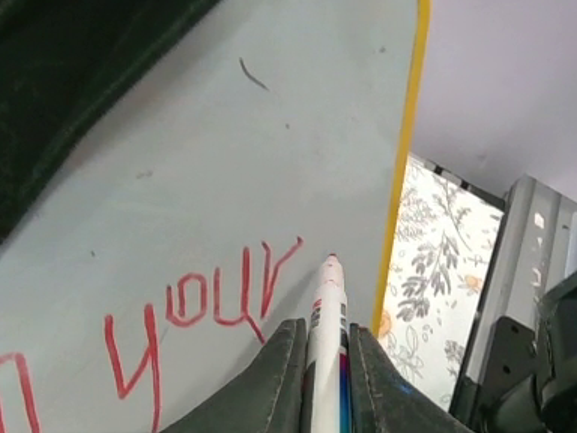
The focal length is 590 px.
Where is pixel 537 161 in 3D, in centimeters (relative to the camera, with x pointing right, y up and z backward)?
(24.3, 5.4, -56.4)

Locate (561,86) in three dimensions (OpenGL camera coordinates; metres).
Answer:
(0.240, 0.114, -0.509)

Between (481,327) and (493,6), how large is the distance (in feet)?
0.87

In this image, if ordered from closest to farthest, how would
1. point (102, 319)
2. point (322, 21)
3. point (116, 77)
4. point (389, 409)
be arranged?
point (389, 409) → point (116, 77) → point (102, 319) → point (322, 21)

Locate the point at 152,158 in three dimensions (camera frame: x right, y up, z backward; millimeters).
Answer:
(-30, 13, -137)

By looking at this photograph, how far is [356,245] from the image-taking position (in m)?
0.22

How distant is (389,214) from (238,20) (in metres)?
0.11

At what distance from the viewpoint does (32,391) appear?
0.13 m

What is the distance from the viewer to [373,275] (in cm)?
24.1

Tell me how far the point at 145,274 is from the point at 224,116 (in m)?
0.04

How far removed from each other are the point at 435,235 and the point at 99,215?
38.9cm

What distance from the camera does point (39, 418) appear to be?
0.439 feet

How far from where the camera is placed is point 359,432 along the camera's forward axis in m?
0.08

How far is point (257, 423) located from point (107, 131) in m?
0.07

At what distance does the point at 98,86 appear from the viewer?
0.362 ft

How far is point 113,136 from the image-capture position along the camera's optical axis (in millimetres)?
128

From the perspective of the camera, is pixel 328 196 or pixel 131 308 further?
pixel 328 196

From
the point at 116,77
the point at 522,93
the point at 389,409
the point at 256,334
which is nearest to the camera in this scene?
the point at 389,409

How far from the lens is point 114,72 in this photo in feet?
0.36

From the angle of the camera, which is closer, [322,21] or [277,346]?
[277,346]

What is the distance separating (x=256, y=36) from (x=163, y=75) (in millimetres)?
31

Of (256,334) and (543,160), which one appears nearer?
(256,334)

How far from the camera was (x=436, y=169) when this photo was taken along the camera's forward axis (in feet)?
1.88
